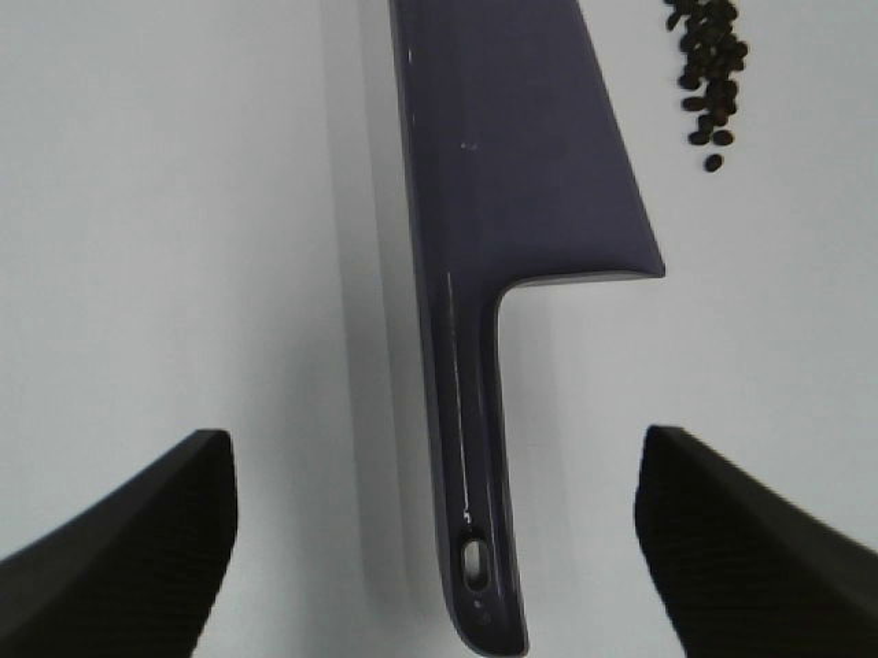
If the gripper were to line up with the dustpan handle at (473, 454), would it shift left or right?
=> Right
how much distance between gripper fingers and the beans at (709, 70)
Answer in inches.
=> ~12 in
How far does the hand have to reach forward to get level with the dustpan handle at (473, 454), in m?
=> ~0.14 m
